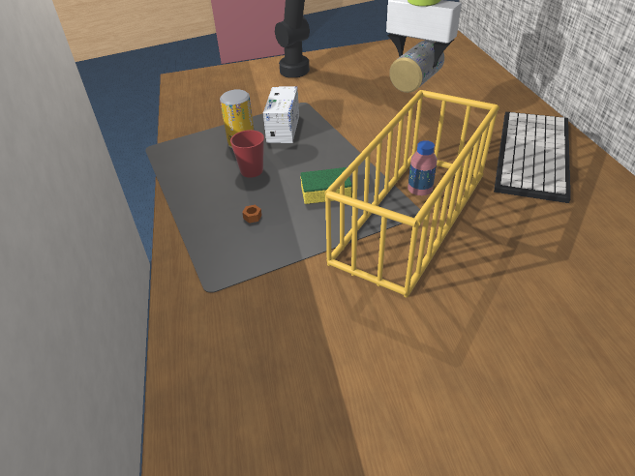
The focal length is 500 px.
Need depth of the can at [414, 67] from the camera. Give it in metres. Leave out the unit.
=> 1.013
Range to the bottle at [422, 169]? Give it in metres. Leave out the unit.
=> 0.956
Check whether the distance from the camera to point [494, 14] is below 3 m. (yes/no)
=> yes
